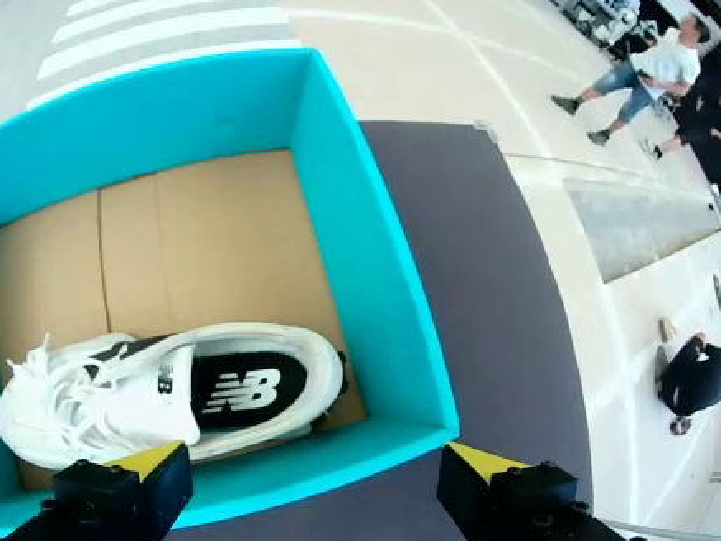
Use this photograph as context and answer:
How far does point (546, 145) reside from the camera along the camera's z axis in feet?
6.285

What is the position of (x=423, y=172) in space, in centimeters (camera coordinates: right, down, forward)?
(7.9, -12.2, 41.5)

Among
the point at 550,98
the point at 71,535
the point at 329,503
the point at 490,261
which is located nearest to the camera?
the point at 71,535

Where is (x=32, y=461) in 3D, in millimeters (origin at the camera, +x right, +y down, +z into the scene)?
(-243, 133, 140)

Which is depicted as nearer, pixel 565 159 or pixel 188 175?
pixel 188 175

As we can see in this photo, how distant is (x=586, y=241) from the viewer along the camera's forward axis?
5.692ft

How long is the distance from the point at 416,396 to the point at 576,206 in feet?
7.009

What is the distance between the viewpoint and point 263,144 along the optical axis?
33.6 centimetres

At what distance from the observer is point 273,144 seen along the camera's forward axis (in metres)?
0.343

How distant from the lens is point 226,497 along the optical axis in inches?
5.35

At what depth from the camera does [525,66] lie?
90.90 inches

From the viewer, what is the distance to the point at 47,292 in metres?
0.233

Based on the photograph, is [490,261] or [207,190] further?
[490,261]

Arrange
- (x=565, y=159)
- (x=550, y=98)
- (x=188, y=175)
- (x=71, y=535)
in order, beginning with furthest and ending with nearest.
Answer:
(x=550, y=98) → (x=565, y=159) → (x=188, y=175) → (x=71, y=535)

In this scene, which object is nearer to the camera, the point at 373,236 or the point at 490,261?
the point at 373,236

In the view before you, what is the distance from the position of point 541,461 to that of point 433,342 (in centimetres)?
30.4

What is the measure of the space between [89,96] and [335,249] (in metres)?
0.244

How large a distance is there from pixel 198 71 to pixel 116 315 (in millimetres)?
220

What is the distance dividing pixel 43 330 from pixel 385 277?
312mm

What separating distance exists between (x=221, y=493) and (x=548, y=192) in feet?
6.721

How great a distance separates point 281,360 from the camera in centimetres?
23.4

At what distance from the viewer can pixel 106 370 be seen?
0.165 meters

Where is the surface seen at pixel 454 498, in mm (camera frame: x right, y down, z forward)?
(32, 69, 88)
